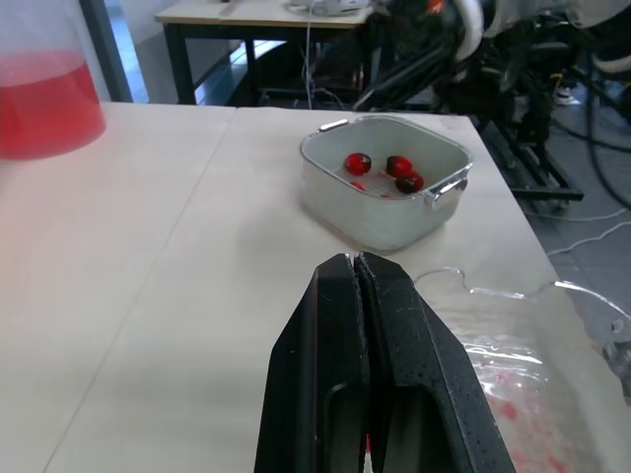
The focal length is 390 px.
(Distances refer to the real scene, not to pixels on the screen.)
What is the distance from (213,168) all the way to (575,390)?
44.2cm

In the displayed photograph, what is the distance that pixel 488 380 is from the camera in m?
0.284

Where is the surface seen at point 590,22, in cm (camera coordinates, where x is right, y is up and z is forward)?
(19.6, 15.5, 27.8)

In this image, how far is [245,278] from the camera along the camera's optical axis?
14.09 inches

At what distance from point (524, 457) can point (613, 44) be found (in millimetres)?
296

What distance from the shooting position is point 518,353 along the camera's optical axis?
302mm

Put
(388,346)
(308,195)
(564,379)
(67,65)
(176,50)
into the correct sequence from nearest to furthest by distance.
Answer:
(388,346) → (564,379) → (308,195) → (67,65) → (176,50)

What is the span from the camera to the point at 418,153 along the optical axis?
45.4 cm

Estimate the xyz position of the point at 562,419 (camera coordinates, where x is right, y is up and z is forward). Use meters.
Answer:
(0.167, -0.124, 0.264)

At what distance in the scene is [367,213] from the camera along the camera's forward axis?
13.92 inches

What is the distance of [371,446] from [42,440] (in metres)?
0.274

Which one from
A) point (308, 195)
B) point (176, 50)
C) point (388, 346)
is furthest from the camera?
point (176, 50)

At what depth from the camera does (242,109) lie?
0.658 meters

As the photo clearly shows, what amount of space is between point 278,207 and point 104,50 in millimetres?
993

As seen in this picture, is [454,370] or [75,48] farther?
[75,48]

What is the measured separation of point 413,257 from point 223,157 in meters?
0.296

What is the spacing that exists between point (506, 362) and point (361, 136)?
0.292 metres

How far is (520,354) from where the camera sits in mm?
302

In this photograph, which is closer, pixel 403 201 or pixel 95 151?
pixel 403 201

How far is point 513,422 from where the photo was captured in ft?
0.856

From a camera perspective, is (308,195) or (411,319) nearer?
(411,319)

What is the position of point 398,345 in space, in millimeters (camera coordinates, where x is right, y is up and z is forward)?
(13, -17, 62)

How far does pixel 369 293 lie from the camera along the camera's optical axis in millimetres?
73
